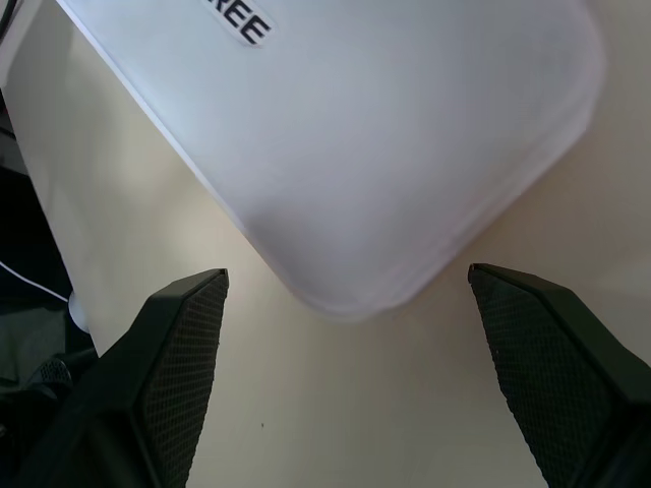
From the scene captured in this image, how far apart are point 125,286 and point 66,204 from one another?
0.081 metres

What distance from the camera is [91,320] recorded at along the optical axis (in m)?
0.202

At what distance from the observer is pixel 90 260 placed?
0.211 metres

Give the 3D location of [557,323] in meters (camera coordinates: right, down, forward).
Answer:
(0.040, 0.013, 0.067)

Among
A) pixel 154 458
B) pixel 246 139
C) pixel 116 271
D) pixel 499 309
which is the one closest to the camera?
pixel 154 458

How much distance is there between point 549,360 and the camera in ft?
0.226

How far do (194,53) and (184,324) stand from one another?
9.8 centimetres

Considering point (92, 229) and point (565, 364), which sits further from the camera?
point (92, 229)

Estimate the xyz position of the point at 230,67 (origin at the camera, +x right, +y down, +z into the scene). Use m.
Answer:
(-0.028, -0.055, 0.124)

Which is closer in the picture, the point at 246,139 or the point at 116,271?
the point at 246,139

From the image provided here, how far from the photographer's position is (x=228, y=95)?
0.124 meters

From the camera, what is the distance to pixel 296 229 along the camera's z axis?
0.108 metres

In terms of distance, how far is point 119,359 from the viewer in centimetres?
6.1

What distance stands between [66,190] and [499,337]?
24.4cm

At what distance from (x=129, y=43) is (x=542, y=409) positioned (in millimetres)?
165

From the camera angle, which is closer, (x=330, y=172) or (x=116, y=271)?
(x=330, y=172)

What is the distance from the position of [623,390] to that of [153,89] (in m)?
0.145

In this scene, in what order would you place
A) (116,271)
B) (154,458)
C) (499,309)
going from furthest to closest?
(116,271) > (499,309) > (154,458)

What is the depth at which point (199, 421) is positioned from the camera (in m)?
0.079

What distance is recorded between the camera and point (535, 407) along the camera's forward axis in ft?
0.241

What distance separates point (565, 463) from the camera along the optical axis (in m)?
0.065

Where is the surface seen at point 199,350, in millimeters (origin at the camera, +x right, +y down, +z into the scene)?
(-24, 21, 80)
